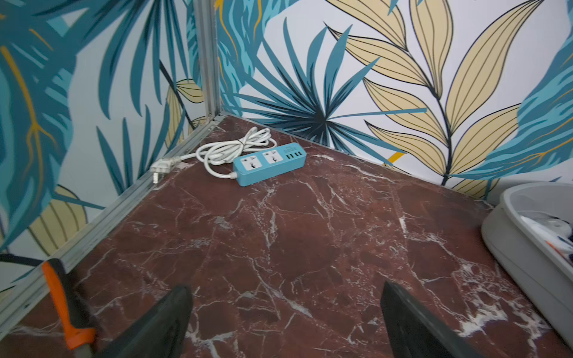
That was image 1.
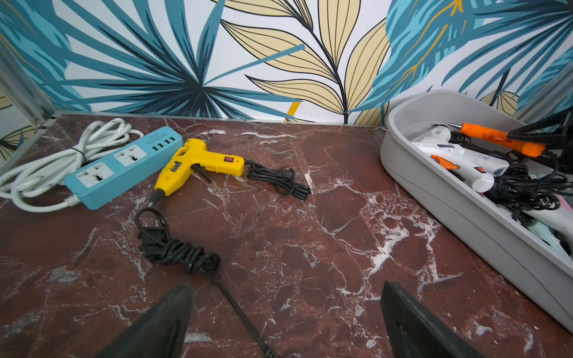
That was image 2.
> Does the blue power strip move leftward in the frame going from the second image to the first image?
no
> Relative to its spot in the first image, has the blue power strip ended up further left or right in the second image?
left
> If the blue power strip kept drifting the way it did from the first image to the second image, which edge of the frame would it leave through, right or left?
left
